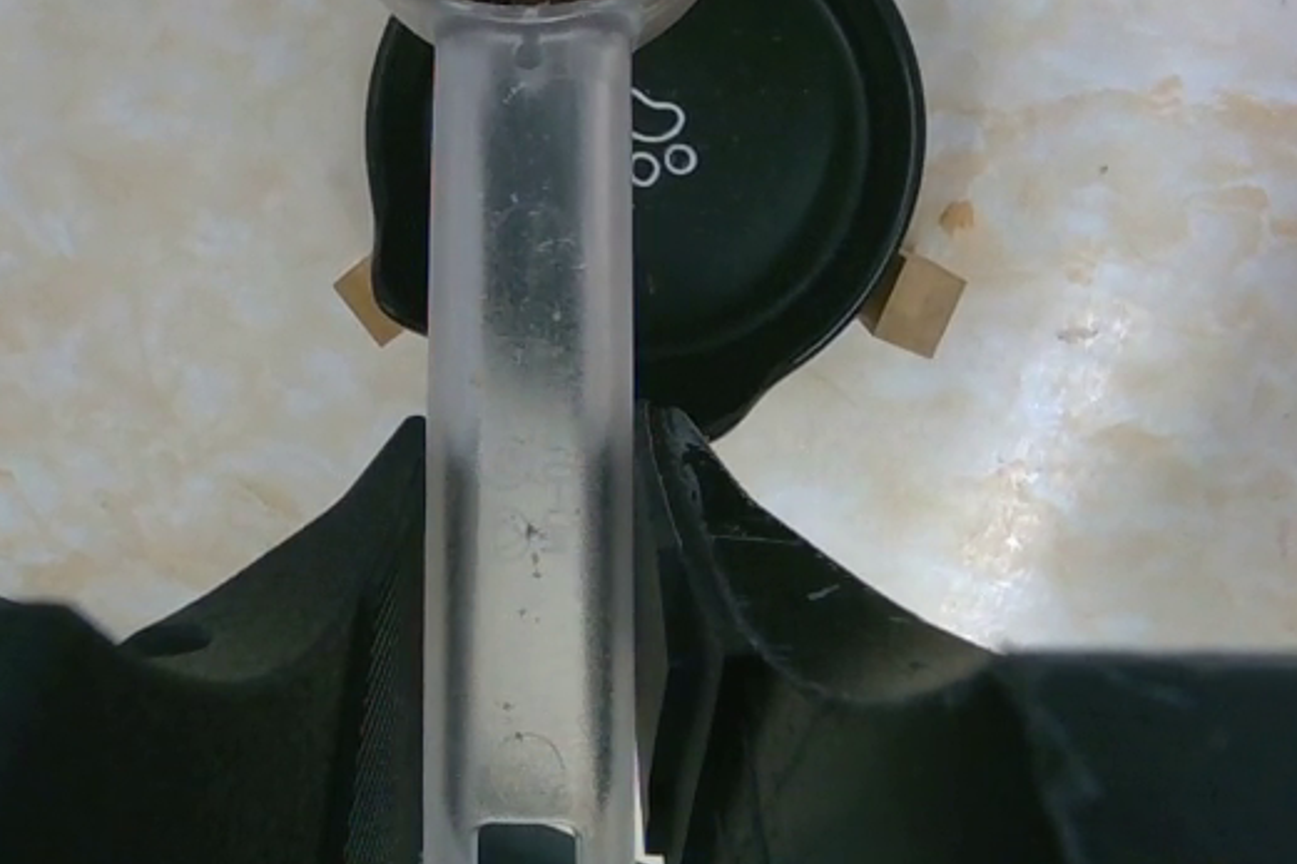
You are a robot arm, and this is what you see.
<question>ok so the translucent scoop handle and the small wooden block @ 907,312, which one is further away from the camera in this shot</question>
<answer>the small wooden block</answer>
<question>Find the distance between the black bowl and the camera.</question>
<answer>266 mm</answer>
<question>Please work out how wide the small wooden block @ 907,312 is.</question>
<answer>19 mm</answer>
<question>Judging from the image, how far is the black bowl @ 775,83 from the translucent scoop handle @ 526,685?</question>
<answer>186 mm</answer>
